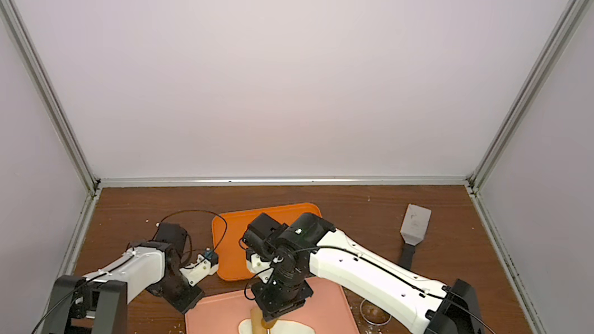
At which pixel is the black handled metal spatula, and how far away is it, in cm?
(413, 230), 112.4 cm
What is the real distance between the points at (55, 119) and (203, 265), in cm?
56.9
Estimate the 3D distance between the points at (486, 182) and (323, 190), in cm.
50.0
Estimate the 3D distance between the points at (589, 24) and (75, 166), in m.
1.31
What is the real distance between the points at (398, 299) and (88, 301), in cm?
41.3
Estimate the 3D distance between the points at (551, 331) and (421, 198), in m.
0.46
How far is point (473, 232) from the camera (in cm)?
112.5
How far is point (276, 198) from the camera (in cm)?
120.9
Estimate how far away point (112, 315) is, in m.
0.51
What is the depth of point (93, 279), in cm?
54.8
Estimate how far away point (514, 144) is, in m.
1.11
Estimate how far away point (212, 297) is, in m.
0.96
